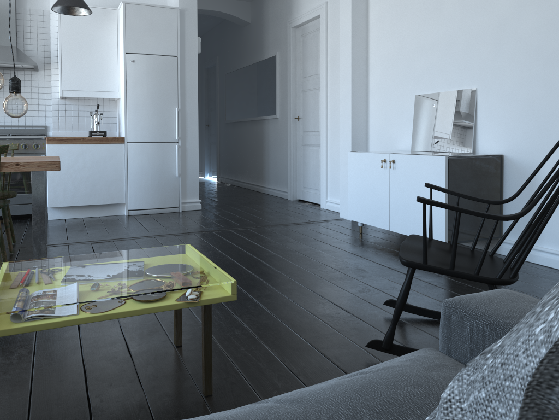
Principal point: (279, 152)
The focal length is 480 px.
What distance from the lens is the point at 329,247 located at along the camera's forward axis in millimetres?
3782

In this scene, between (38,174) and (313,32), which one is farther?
(313,32)

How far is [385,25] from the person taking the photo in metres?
4.72

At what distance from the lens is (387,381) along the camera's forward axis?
932 mm

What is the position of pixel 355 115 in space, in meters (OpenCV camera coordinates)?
(0.79, -0.39, 4.96)

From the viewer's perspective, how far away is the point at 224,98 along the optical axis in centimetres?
913

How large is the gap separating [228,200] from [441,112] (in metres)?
3.43

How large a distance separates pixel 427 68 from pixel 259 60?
12.4 ft

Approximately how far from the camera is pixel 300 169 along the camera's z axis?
652 cm

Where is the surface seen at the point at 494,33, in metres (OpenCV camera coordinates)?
(1.59, -0.88, 3.56)

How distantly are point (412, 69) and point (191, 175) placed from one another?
284cm

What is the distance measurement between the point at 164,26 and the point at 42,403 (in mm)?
4560

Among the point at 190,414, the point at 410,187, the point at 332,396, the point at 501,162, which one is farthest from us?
the point at 501,162

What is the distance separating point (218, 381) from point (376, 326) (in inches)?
32.6

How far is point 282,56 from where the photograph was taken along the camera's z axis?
686 cm

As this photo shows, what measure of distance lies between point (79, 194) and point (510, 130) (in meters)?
4.22

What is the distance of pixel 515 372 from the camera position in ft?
1.37

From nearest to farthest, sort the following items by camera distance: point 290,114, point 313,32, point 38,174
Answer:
point 38,174 → point 313,32 → point 290,114

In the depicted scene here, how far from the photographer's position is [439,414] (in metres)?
0.49

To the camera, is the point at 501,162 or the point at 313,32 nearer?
the point at 501,162

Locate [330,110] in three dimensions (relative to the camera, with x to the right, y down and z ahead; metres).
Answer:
(0.60, -0.49, 5.69)

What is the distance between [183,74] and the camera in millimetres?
5674

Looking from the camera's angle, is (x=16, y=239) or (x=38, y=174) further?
(x=16, y=239)
